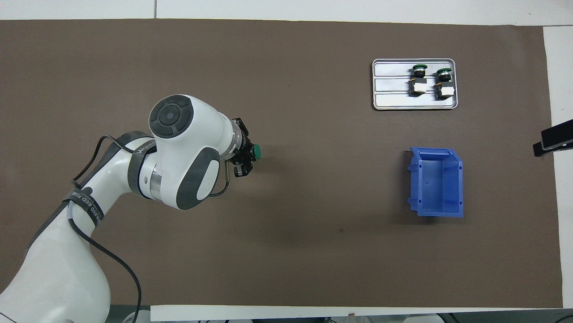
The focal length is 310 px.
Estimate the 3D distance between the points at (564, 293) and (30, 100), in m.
1.560
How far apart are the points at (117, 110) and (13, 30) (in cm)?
39.4
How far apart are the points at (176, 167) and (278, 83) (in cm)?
49.7
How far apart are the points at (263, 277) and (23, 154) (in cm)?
74.5
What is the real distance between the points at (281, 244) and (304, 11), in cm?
66.4
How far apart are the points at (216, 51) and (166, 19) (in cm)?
17.3
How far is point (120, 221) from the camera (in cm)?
83.2
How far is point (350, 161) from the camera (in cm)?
85.2
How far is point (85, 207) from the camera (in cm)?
43.9
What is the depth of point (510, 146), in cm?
85.3
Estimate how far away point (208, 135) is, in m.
0.482
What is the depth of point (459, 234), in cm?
84.2
